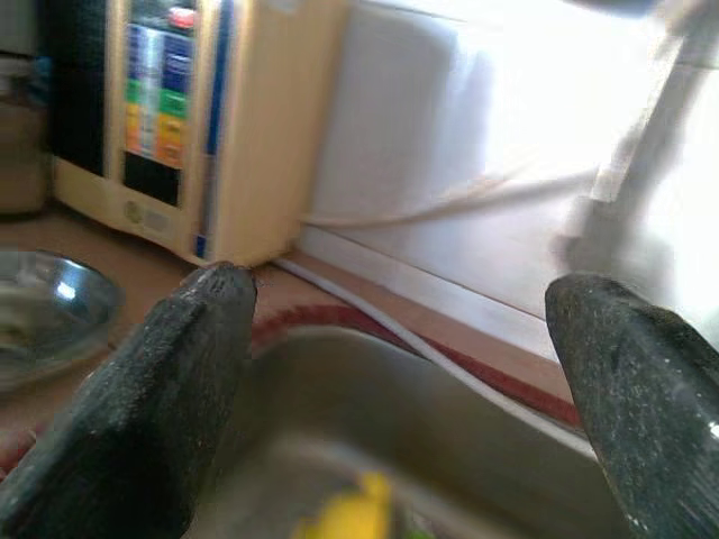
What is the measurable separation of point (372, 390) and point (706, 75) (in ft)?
1.23

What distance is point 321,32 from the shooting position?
0.39 meters

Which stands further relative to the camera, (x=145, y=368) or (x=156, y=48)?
(x=156, y=48)

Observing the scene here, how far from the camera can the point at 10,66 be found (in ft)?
1.25

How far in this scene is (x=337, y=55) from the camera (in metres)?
0.46

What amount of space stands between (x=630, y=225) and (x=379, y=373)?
0.845 feet

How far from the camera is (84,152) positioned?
411 millimetres

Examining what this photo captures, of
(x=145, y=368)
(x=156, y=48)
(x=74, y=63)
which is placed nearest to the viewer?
(x=145, y=368)

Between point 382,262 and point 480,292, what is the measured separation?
4.36 inches

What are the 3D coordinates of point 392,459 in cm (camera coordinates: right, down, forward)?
(3.3, 18.9, 42.8)

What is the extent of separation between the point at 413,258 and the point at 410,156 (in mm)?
107

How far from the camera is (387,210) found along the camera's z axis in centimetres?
48.3

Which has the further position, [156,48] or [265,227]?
[265,227]

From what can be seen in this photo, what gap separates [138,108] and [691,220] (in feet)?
1.54

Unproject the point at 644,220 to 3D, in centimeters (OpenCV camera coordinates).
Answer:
(24.6, -3.6, 38.1)

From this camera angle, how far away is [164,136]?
36.8cm

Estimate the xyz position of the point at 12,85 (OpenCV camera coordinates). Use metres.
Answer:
(-0.296, -0.152, 0.382)

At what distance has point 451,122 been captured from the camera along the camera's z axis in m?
0.44

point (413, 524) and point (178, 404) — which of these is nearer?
point (178, 404)

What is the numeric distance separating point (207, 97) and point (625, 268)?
15.03 inches

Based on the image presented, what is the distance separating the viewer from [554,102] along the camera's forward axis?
0.39 m

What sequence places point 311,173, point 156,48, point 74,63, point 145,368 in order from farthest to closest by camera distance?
point 311,173 → point 74,63 → point 156,48 → point 145,368

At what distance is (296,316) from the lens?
411 millimetres
